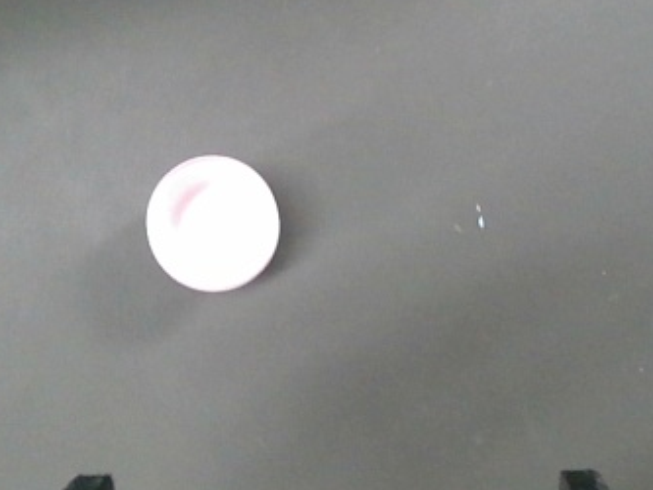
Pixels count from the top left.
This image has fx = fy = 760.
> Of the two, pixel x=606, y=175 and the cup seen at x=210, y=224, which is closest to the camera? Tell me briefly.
Going with the cup seen at x=210, y=224.
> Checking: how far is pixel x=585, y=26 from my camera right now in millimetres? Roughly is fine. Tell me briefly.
Maybe 576 millimeters.
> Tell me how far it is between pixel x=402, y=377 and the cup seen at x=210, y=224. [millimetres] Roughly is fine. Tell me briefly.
Around 194 millimeters, point to point.
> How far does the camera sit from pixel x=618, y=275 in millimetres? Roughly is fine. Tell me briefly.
Somewhere near 592 millimeters.
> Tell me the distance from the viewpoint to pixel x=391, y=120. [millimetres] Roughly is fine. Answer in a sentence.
I'd say 554 millimeters.
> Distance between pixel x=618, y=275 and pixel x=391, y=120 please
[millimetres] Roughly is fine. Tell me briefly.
About 222 millimeters, straight-line.
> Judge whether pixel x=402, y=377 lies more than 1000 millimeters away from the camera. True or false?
false
